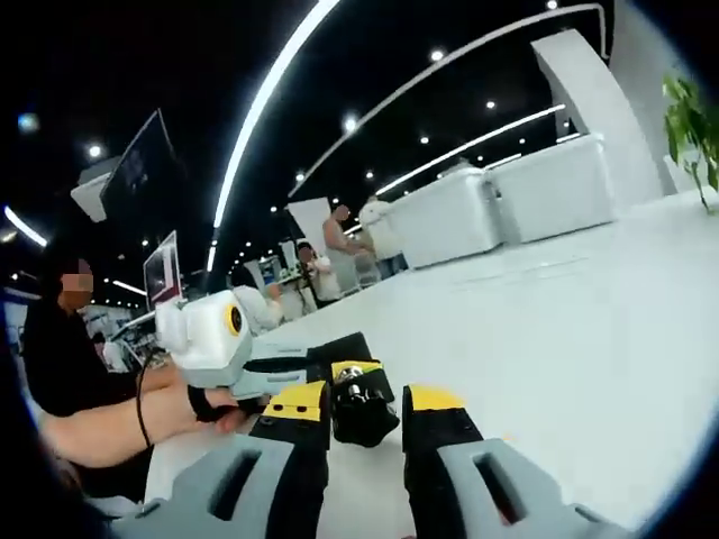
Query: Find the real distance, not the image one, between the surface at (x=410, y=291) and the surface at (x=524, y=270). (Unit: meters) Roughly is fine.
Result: ~0.3 m
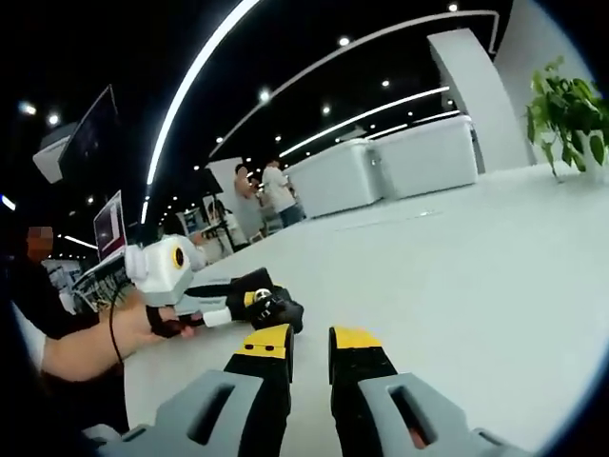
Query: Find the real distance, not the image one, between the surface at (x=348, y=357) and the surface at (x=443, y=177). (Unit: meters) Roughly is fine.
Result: ~0.7 m
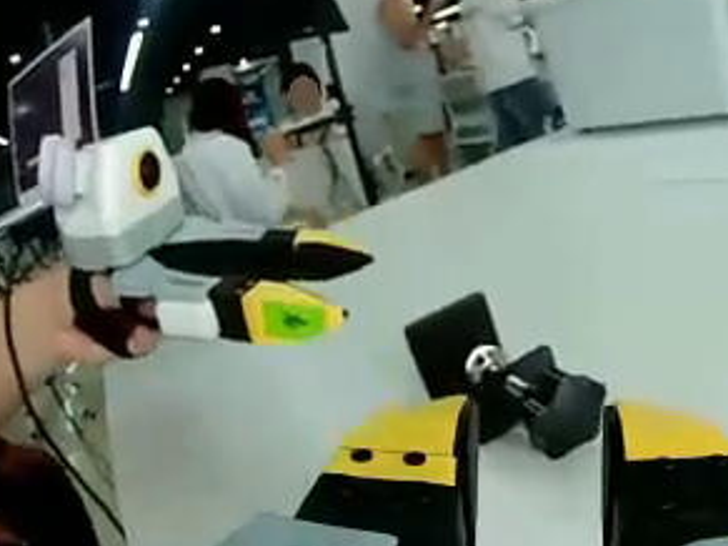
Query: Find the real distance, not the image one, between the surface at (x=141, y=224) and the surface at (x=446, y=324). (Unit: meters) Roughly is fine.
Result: ~0.2 m
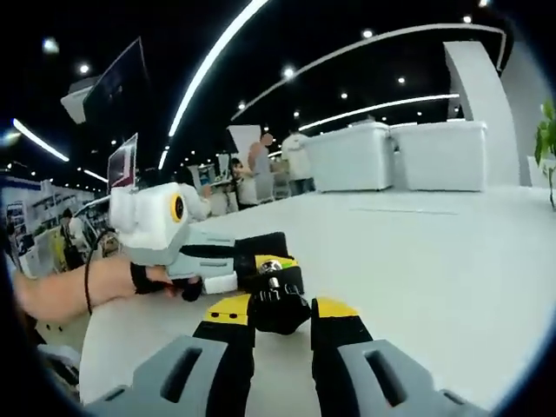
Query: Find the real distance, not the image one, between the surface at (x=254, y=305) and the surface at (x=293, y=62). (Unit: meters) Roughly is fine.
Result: ~3.6 m
